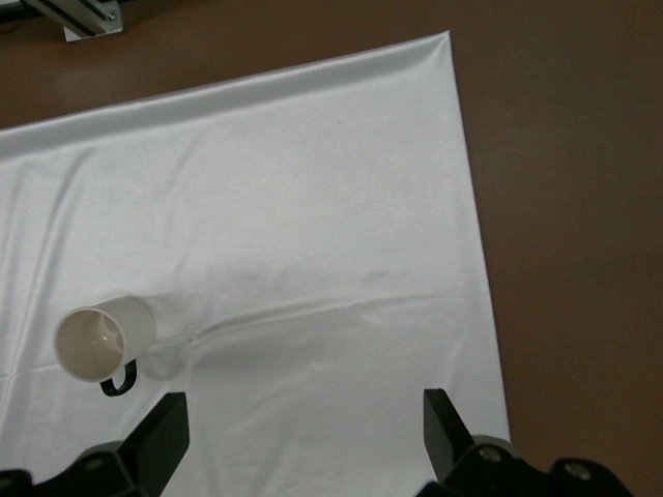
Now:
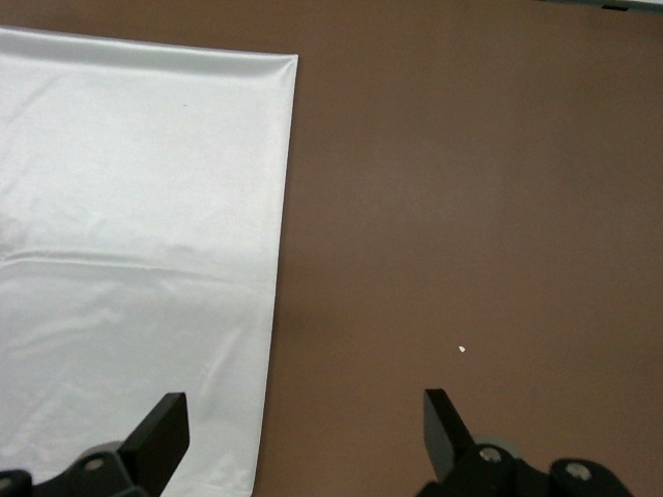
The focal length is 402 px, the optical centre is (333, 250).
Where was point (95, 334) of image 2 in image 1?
[308, 390]
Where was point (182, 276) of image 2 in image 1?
[384, 305]
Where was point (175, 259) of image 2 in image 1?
[372, 288]
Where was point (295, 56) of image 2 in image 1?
[446, 33]
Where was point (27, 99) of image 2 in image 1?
[176, 167]
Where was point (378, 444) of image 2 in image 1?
[646, 429]
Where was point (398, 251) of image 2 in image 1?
[613, 211]
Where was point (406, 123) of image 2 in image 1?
[587, 68]
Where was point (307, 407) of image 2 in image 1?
[553, 407]
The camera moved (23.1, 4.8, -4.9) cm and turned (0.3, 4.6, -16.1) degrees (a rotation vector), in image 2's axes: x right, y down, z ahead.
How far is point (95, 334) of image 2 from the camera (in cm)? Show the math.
Match in image 1: (308, 390)
Lens distortion: small
Without the rotation = (308, 390) rotated by (-0.3, -4.6, 16.1) degrees = (237, 377)
Disparity in x = 237 - 95 = 142 px
Pixels from centre = 237 - 333 = -96 px
Depth = (focal length · move right - pixels from centre · move ahead) / disparity = (402 · 23.1 - (-96) · (-4.9)) / 142 = (9286.2 - 470.4) / 142 = 8815.8 / 142 = 62.1 cm
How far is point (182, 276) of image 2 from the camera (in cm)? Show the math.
Match in image 1: (384, 305)
Lens distortion: small
Without the rotation = (384, 305) rotated by (-0.3, -4.6, 16.1) degrees = (334, 314)
Disparity in x = 334 - 182 = 152 px
Pixels from centre = 334 - 333 = 1 px
Depth = (focal length · move right - pixels from centre · move ahead) / disparity = (402 · 23.1 - 1 · (-4.9)) / 152 = (9286.2 - (-4.9)) / 152 = 9291.1 / 152 = 61.1 cm
